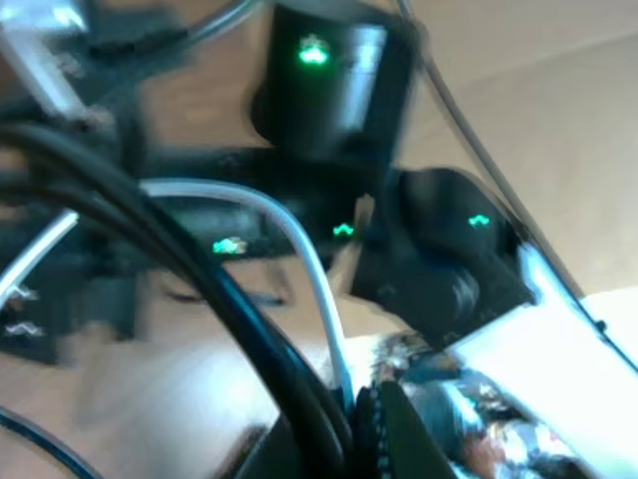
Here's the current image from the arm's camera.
Of the spot at pixel <88, 254> and the spot at pixel <375, 451>, the camera is closer to the spot at pixel <375, 451>.
From the viewpoint, the spot at pixel <633, 211> is farther than the spot at pixel <234, 398> by approximately 0.14m.
The spot at pixel <78, 282> appears at a camera distance of 0.20m.
Judging by eye, the spot at pixel <461, 222> is 0.25m from the camera.
